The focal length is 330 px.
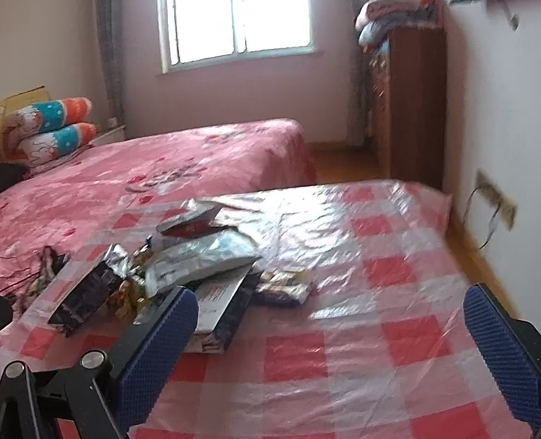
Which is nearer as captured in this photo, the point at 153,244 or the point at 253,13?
the point at 153,244

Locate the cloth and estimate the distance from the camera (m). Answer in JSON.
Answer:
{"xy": [383, 430], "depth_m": 0.199}

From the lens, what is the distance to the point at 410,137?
60.61 inches

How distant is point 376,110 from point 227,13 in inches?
63.62

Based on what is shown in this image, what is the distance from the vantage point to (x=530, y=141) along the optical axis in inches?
27.44

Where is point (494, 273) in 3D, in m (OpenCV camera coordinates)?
(0.803, 0.213, 0.985)

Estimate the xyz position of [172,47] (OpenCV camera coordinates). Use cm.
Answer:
(-97.6, -155.6, 267.2)

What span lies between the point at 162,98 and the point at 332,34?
1.616 meters

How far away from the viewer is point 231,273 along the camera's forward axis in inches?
14.00

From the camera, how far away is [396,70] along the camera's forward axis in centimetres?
139.7

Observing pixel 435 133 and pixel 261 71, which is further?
pixel 261 71

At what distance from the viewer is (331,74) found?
2455 mm

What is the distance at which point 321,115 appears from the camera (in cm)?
262.6

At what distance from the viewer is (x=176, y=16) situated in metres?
2.551

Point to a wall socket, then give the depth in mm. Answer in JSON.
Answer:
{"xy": [495, 201], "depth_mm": 968}

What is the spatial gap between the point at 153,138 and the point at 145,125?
1142mm

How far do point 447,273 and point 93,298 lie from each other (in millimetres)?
410

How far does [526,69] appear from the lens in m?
0.637

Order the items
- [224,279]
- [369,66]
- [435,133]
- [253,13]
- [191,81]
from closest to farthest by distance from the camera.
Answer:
[224,279]
[435,133]
[369,66]
[253,13]
[191,81]
